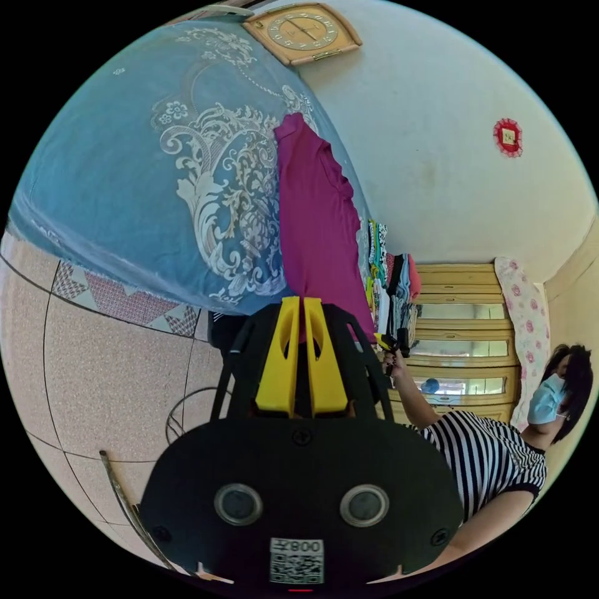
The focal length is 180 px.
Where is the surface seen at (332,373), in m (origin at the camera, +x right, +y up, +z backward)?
(0.014, -0.030, -0.073)

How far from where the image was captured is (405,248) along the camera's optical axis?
167.3 cm

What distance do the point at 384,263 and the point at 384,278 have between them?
16.3cm

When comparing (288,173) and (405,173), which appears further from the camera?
(405,173)

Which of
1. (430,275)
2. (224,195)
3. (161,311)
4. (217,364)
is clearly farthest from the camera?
(430,275)

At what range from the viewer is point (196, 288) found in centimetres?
23.8

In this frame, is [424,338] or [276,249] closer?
[276,249]

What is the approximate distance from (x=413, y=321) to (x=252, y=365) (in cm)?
154.1

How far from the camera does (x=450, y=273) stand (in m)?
1.595

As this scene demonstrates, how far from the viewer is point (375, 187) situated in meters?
1.056

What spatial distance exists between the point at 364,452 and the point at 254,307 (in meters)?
0.319

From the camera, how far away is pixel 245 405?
0.198 ft

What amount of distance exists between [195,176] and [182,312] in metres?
0.671

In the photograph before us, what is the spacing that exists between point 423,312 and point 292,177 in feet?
6.520

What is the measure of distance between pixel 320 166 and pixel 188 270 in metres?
0.610

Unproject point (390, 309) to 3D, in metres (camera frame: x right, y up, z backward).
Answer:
(0.776, -0.034, -1.418)

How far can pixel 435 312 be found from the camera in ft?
5.349

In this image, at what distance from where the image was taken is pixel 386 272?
1.219 metres

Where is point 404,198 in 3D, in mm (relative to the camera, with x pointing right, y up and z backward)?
(804, 828, -1075)

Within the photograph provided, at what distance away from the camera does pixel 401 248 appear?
1683mm

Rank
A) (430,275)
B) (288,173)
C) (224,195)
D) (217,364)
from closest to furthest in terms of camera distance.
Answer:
(224,195) → (288,173) → (217,364) → (430,275)

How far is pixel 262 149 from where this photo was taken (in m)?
0.286

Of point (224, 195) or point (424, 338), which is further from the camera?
point (424, 338)
